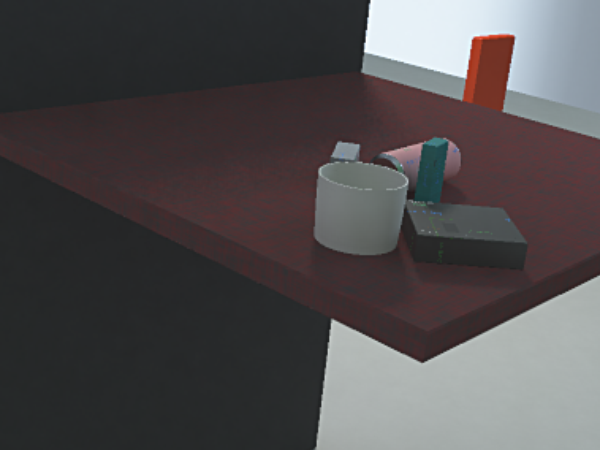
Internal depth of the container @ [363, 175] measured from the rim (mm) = 66
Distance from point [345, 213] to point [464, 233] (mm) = 121
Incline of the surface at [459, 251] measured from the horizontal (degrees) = 90
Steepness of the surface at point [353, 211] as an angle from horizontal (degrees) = 88
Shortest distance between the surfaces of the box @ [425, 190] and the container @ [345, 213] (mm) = 87
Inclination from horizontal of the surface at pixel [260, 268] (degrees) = 90
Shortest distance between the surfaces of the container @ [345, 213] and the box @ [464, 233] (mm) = 9
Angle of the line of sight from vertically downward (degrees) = 70
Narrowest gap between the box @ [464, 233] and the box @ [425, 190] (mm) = 46
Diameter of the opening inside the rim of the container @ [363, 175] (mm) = 87
